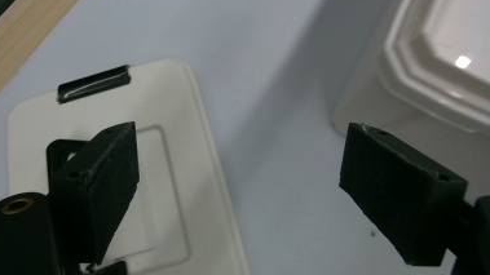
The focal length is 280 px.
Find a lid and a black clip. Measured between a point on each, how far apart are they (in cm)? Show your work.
Lid: pixel (201, 178), depth ≈ 22.7 cm
Black clip: pixel (93, 81), depth ≈ 26.0 cm
Gap in the image plane ≈ 13.1 cm
Depth gap = 26.0 − 22.7 = 3.3 cm
Straight-line distance = √(gap in the image plane² + depth gap²) = √(13.1² + 3.3²) = 13.5 cm
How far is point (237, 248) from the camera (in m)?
0.21
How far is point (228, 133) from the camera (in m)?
0.26
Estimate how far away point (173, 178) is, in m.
0.23
